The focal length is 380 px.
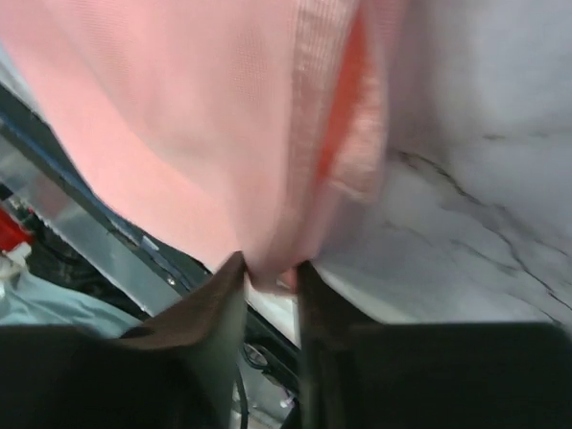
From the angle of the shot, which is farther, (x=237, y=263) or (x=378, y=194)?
(x=237, y=263)

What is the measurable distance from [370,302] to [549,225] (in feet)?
0.27

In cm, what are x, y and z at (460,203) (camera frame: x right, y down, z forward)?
(3.9, -0.2, 8.4)

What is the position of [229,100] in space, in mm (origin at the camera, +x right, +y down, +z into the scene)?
(-14, -28, 93)

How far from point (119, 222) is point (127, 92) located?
0.22 metres

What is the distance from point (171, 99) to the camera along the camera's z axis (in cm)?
10.8

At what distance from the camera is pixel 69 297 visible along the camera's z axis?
35.68 inches

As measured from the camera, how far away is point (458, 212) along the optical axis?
86 millimetres

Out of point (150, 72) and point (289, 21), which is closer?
point (289, 21)

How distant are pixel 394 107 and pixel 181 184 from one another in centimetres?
9.1

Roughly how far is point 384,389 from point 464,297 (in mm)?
86

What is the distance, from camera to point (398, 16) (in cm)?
6.2

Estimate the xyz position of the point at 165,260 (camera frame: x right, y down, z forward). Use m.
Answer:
(-0.103, 0.039, 0.320)

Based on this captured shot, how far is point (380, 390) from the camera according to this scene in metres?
0.03

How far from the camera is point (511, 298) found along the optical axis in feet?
0.32

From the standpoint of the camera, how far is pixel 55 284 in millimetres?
914

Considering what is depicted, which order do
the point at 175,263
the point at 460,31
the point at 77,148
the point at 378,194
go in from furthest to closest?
the point at 175,263 > the point at 77,148 > the point at 378,194 > the point at 460,31

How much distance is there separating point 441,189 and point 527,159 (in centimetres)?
2.0

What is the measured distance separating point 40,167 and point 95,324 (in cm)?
66.0

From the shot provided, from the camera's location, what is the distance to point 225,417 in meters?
0.10

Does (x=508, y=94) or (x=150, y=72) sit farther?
(x=150, y=72)

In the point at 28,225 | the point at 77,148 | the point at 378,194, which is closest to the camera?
the point at 378,194

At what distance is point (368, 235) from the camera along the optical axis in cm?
11.5
